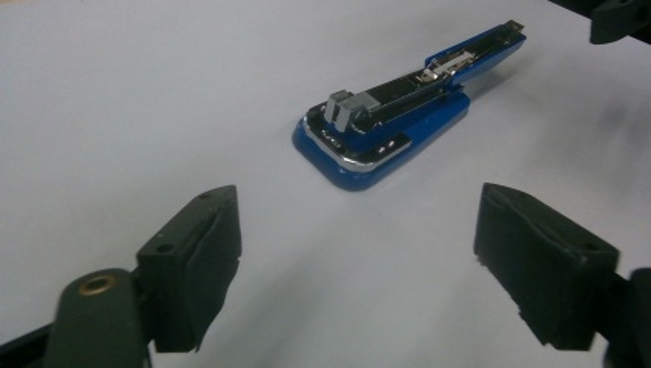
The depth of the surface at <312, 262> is 15.3 cm.
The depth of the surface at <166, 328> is 6.6 cm.
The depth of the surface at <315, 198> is 17.6 cm.
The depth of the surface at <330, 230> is 16.6 cm.
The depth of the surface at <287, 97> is 22.5 cm.
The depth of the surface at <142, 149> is 17.6 cm.
